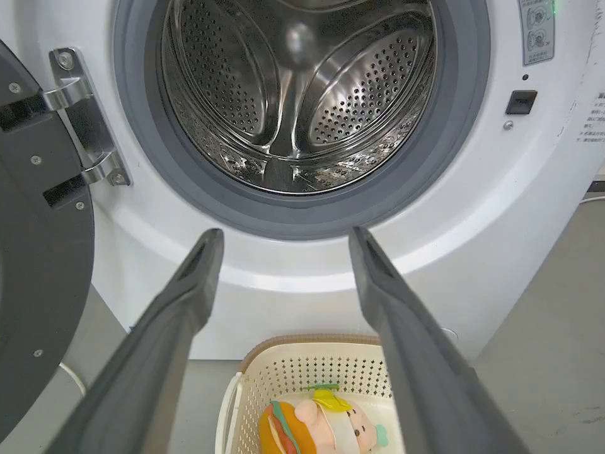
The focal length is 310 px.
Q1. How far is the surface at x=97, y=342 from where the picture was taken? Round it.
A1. About 63 cm

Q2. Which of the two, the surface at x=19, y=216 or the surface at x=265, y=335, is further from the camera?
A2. The surface at x=265, y=335

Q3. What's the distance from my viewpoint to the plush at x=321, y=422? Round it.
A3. About 44 cm

